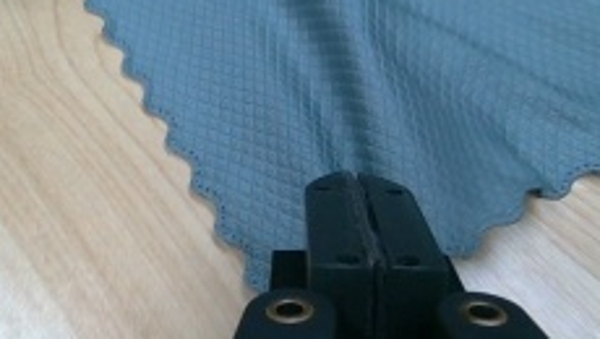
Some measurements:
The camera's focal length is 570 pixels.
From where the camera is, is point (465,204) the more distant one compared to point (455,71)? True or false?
false

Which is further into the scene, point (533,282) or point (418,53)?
point (418,53)

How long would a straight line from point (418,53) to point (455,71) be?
about 0.4 inches

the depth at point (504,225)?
about 4.8 inches

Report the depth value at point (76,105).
about 5.7 inches

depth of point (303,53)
about 6.0 inches

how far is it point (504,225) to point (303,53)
about 2.7 inches

